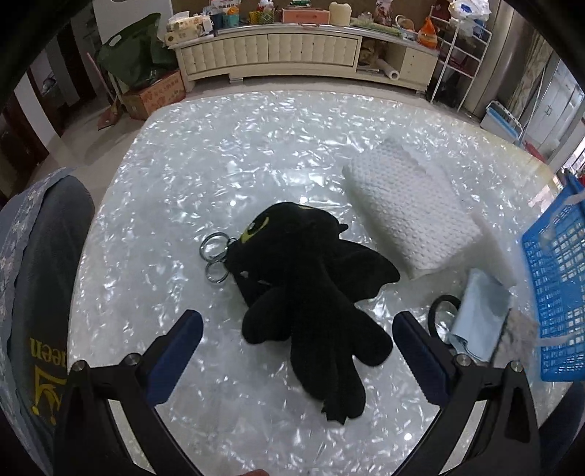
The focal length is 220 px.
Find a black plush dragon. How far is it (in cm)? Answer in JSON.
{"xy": [304, 285], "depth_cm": 12.4}
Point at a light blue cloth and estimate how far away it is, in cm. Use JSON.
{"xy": [479, 314], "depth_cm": 14.9}
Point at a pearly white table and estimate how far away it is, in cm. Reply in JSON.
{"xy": [218, 147], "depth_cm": 23.7}
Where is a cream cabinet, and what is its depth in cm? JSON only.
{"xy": [292, 52], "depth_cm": 97.3}
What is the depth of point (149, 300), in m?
0.159
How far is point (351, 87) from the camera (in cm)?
114.1
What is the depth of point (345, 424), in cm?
12.4
